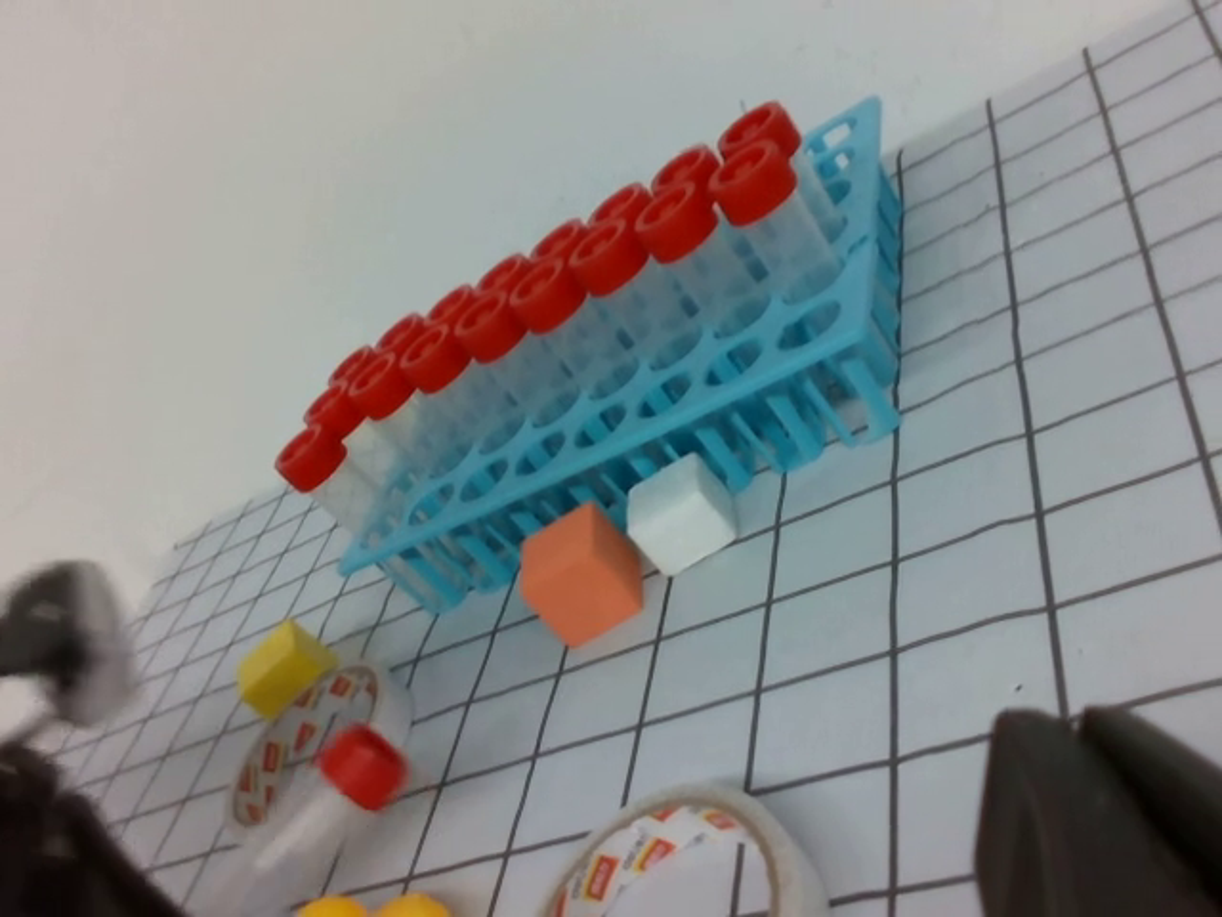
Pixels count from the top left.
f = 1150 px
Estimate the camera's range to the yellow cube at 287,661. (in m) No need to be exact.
0.51 meters.

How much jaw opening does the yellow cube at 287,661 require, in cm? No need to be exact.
Maybe 4 centimeters.

